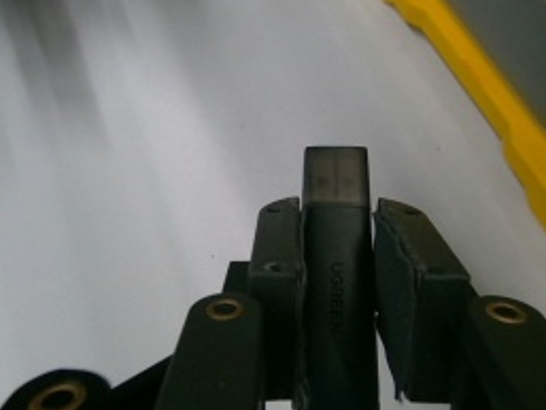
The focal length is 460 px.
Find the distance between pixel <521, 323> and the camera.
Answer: 0.062 m.
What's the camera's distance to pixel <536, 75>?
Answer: 0.192 m.
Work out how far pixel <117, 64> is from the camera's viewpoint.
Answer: 0.285 m.
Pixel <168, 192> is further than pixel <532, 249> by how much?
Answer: 0.039 m.
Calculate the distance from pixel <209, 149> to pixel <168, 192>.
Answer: 0.032 m.
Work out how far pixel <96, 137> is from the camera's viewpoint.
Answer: 0.269 m.
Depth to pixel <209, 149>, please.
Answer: 0.255 m.
